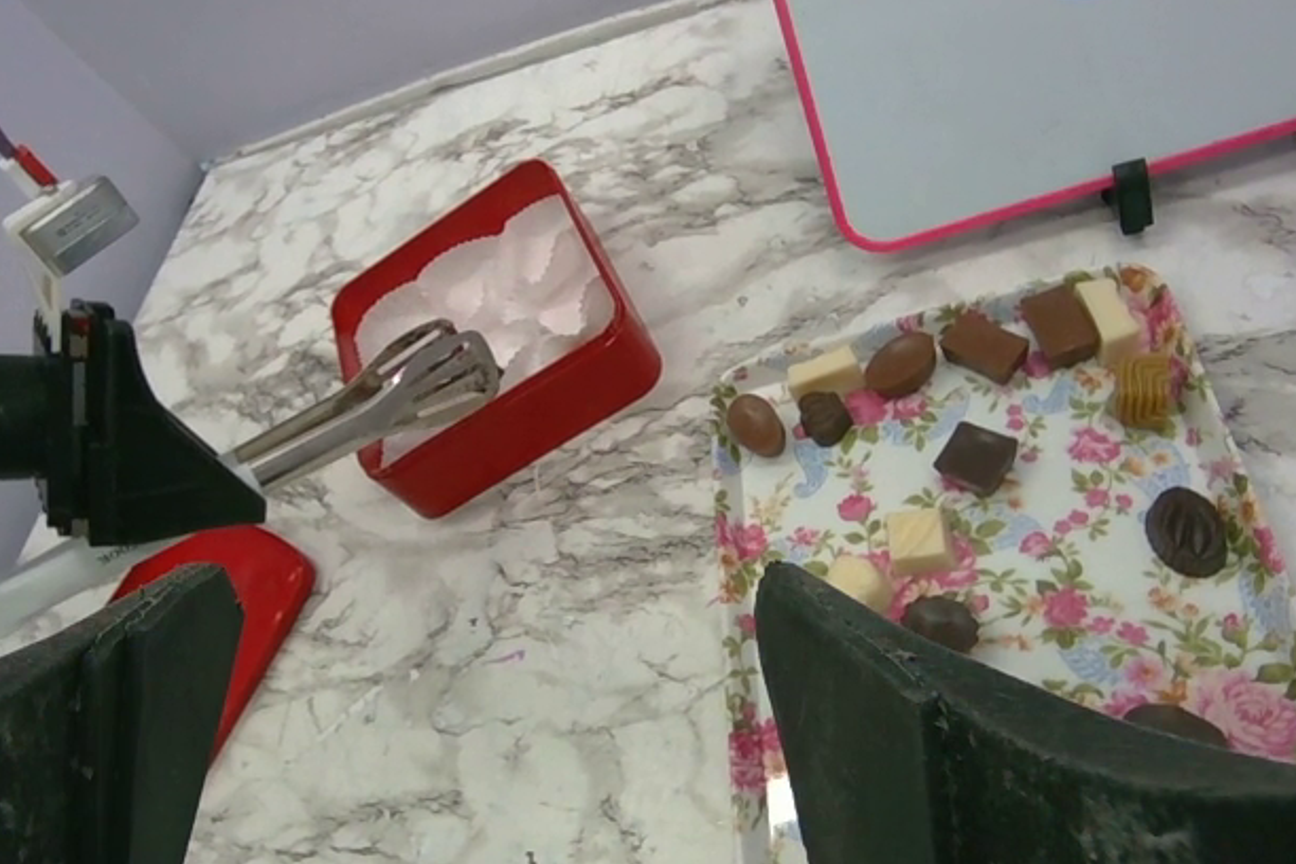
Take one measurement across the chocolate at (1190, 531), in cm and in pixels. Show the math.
True span ≈ 2.7 cm
Edge pixels: (1162, 560), (1214, 508)
Span in pixels = sqrt((1214 - 1162)^2 + (560 - 508)^2) = 74 px
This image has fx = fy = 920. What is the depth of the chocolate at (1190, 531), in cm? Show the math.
Depth = focal length * true span / span in pixels = 920 * 2.7 / 74 = 33.6 cm
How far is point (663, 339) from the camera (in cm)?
55.8
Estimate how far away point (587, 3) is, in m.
0.774
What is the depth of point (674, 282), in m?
0.574
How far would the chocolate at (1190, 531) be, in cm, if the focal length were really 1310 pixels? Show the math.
Depth = focal length * true span / span in pixels = 1310 * 2.7 / 74 = 47.8 cm
